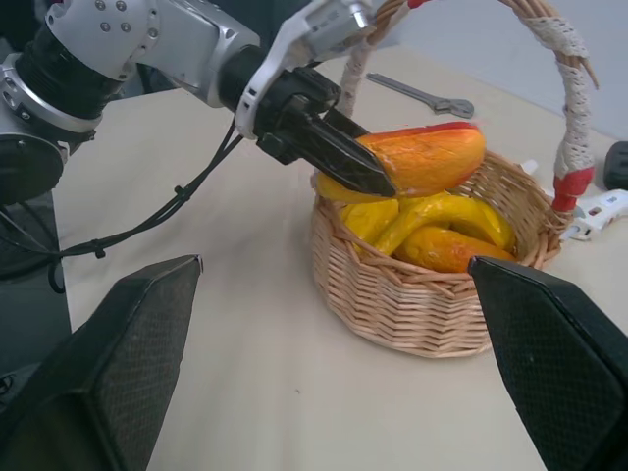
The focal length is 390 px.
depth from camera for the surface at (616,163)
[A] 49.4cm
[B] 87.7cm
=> A
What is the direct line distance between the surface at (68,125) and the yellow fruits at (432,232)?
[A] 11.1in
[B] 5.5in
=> A
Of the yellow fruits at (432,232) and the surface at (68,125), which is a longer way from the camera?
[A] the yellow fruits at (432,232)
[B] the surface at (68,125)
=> A
